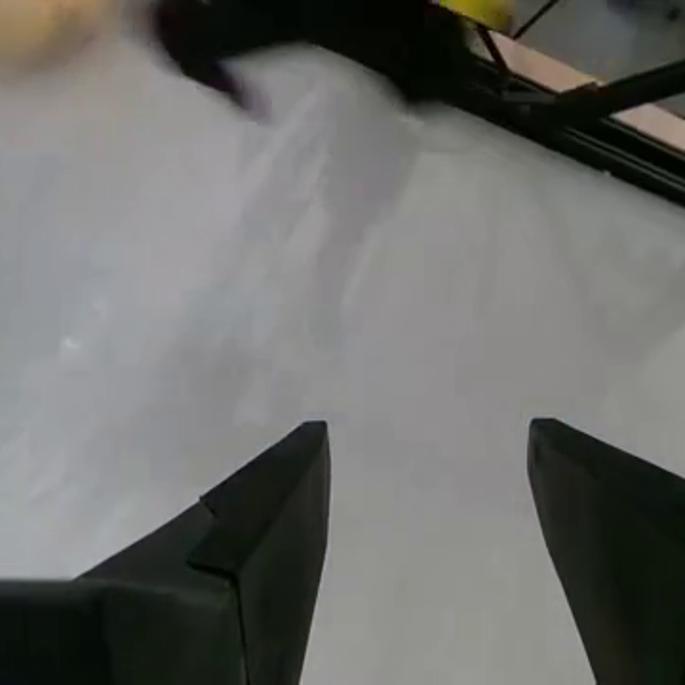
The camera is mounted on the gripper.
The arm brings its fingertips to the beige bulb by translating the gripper two hundred forty-eight millimetres left, one hundred twelve millimetres up and three hundred forty-seven millimetres forward.
